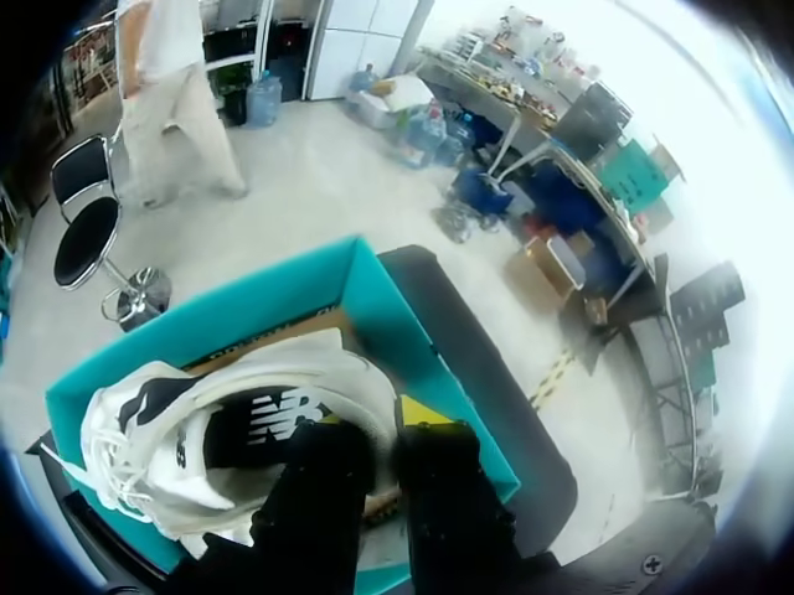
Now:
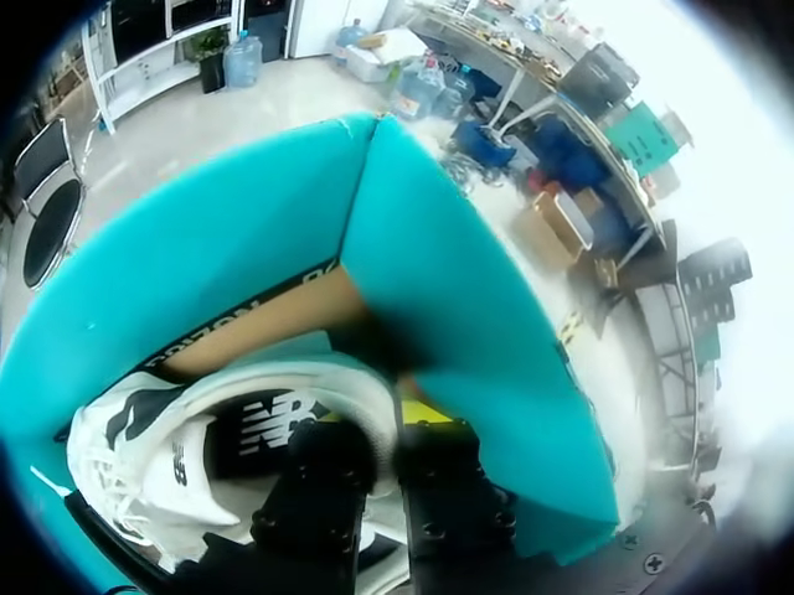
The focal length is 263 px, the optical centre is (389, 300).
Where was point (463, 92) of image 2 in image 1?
[464, 141]
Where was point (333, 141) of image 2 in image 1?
[335, 250]
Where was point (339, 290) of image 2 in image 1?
[338, 321]
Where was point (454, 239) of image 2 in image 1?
[389, 298]
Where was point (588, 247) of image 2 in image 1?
[579, 287]
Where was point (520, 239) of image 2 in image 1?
[513, 282]
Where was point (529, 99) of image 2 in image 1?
[527, 145]
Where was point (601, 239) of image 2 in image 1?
[592, 279]
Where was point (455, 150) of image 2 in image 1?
[455, 198]
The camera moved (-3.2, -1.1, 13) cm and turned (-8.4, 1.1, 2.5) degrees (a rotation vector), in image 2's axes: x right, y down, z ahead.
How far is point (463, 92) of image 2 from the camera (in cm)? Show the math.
In image 1: (464, 141)
Lens distortion: too large to triangulate
Depth by eye ≈ 135.1 cm
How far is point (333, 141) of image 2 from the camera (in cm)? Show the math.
In image 1: (335, 250)
Lens distortion: too large to triangulate
Depth by eye ≈ 9.1 cm
